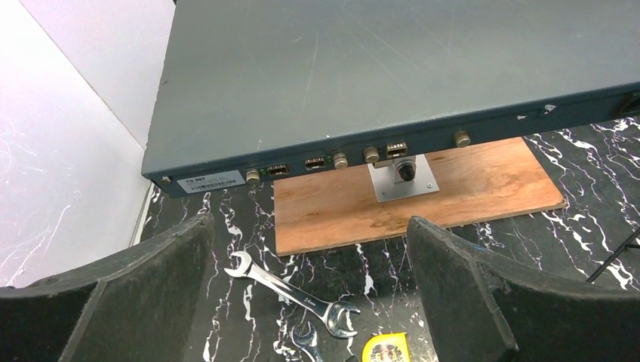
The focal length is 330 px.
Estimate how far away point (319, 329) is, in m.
0.44
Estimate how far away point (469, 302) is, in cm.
9.1
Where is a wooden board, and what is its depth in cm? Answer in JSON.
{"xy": [496, 185], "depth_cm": 51.2}
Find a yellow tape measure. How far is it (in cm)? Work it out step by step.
Pixel: (385, 347)
Edges: (364, 347), (407, 347)
Apparent size = 407 - 364 = 43 px
Physical size ≈ 5.2 cm
Distance = focal length · physical size / apparent size = 330 · 5.2 / 43 = 39.9 cm
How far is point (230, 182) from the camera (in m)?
0.26
